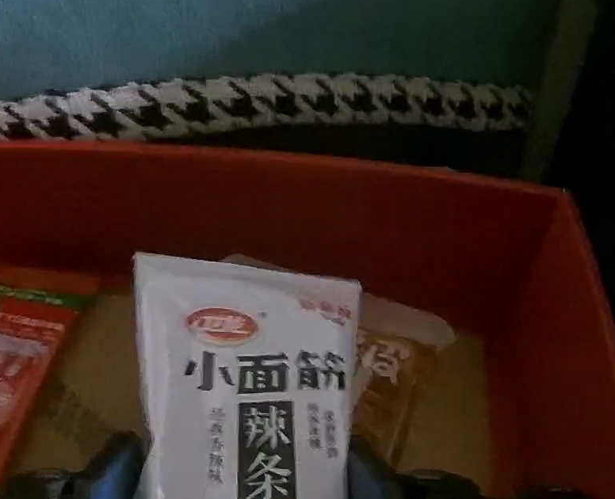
### From where this photo was taken, how far away is the spot at pixel (x=112, y=39)?
(A) 47.6 cm (B) 22.7 cm
(B)

### distance the spot at pixel (x=112, y=39) and the spot at pixel (x=439, y=326)
(A) 36.6 cm (B) 17.7 cm (C) 8.5 cm (D) 75.8 cm
(B)

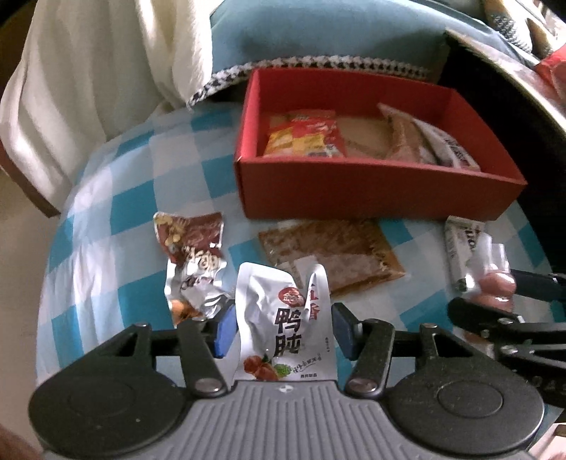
### From where this photo was taken, how far away is the spot at pixel (x=264, y=399)?
(A) 3.7 cm (B) 2.5 cm (C) 5.5 cm
(C)

### distance the spot at pixel (x=287, y=250) and the spot at pixel (x=327, y=166)
(A) 1.7 cm (B) 7.5 cm (C) 4.6 cm (D) 2.8 cm
(B)

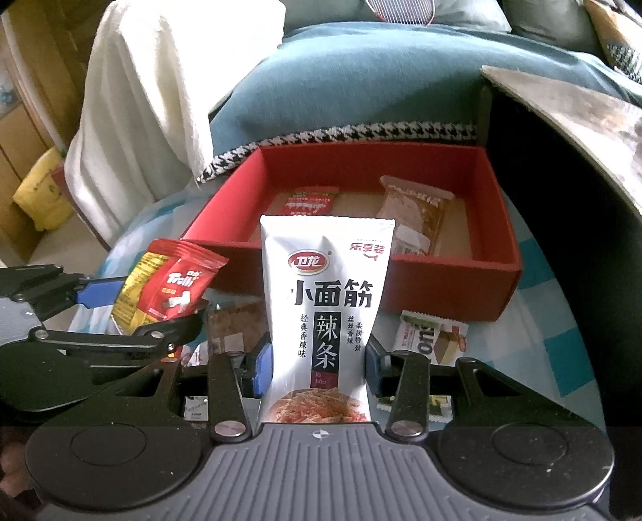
### From where this photo was taken, how far away is the spot at pixel (x=338, y=61)?
(A) 30.8 cm (B) 66.7 cm
(A)

### distance the spot at pixel (x=309, y=128) and the spot at pixel (x=187, y=177)
(A) 62.2 cm (B) 22.0 cm (C) 104.4 cm (D) 37.0 cm
(B)

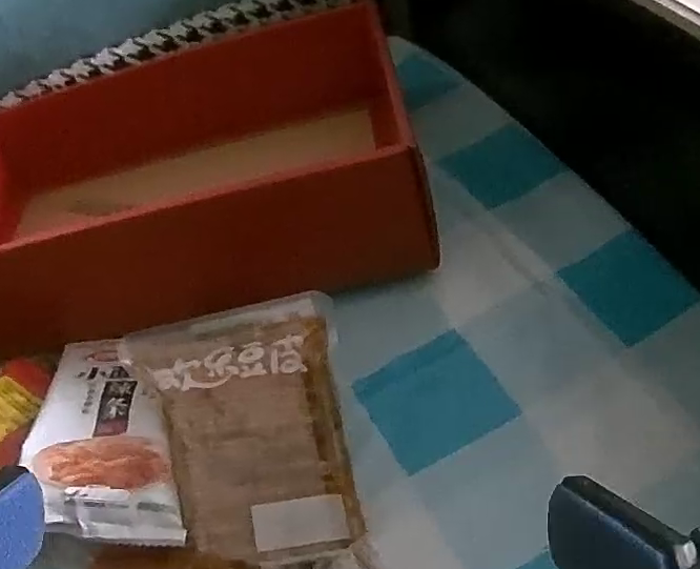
### From where this photo was taken, how far away is the spot at pixel (x=196, y=410)?
(A) 8.0 cm (B) 4.2 cm (C) 28.8 cm (D) 15.1 cm
(C)

### distance the spot at pixel (x=14, y=510) and the spot at pixel (x=196, y=410)
(A) 152.3 cm (B) 36.7 cm (C) 74.8 cm (D) 18.0 cm
(D)

